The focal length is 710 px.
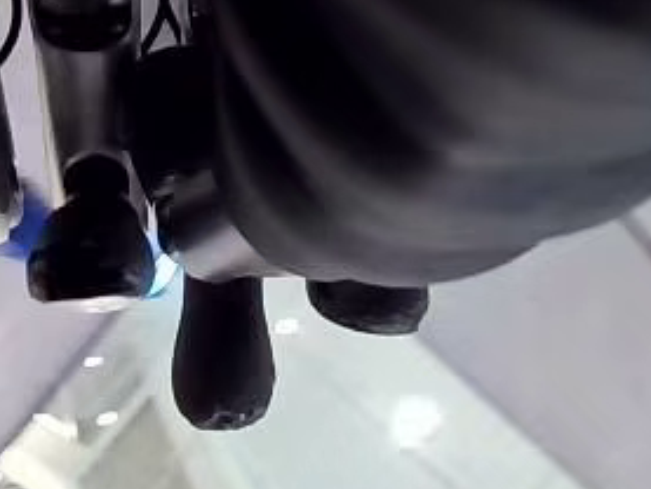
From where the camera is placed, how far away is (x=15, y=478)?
0.543 m

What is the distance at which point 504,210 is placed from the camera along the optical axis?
0.221 ft

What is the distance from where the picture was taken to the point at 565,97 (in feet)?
0.187

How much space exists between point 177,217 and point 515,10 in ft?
0.219

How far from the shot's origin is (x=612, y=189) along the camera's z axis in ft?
0.223

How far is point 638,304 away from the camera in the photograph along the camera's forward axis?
25.03 inches

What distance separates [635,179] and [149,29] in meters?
0.087

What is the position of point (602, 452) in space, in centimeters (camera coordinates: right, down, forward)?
(22.7, 17.7, 63.3)

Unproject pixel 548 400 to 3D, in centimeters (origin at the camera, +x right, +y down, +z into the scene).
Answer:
(18.0, 13.1, 61.9)

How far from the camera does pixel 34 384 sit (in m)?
0.528

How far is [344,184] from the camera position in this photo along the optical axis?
6.6 cm

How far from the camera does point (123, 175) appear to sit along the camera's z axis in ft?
0.414

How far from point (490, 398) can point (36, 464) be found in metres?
0.385

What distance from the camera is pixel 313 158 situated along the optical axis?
6.7 cm

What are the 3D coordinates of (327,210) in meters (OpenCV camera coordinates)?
(0.000, -0.003, 0.070)

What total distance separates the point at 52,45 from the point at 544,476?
664 millimetres
